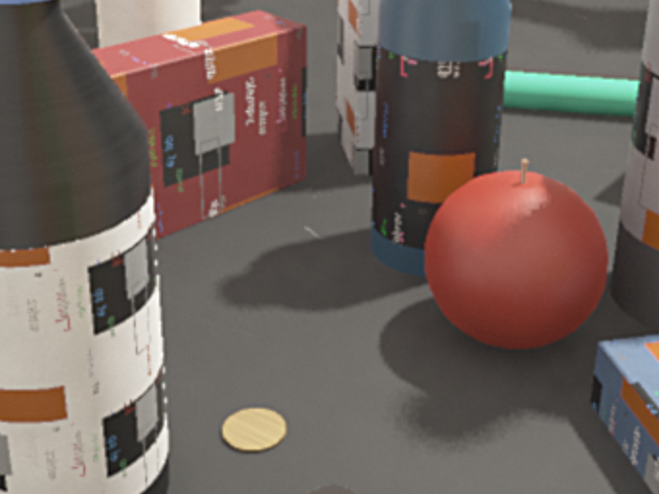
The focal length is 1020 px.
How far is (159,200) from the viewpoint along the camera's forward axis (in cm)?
52.5

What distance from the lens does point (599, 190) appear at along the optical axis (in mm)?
591

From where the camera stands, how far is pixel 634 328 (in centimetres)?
46.5

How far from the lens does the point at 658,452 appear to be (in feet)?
1.192

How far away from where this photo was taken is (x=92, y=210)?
0.292m
